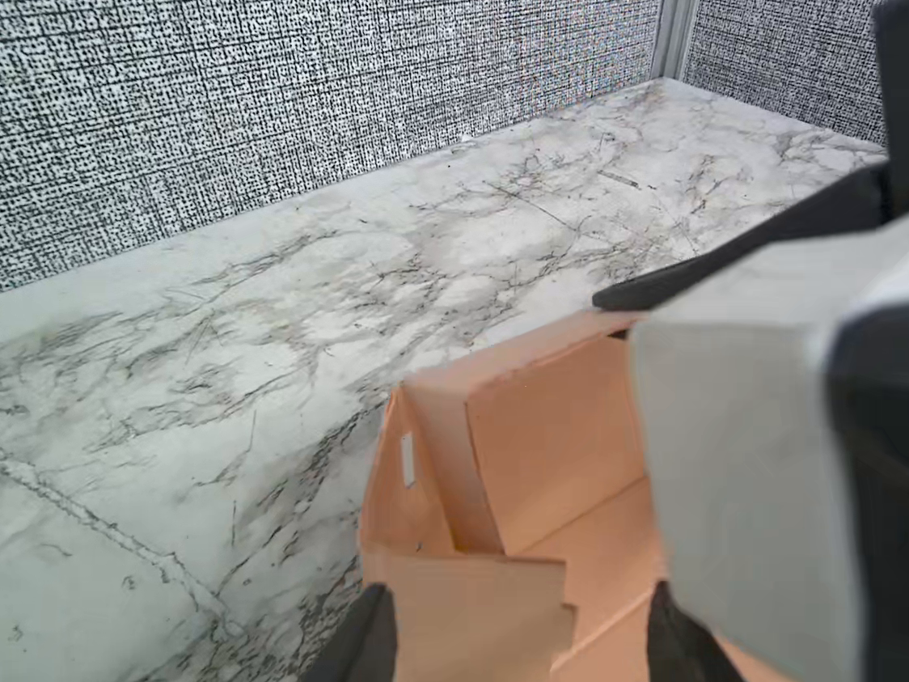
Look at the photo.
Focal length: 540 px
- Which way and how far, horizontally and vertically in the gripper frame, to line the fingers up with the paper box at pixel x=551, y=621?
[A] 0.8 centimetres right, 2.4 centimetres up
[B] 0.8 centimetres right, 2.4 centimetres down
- B
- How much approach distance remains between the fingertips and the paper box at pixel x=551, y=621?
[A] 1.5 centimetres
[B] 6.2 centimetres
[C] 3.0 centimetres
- A
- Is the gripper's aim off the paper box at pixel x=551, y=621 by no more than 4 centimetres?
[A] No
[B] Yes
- B
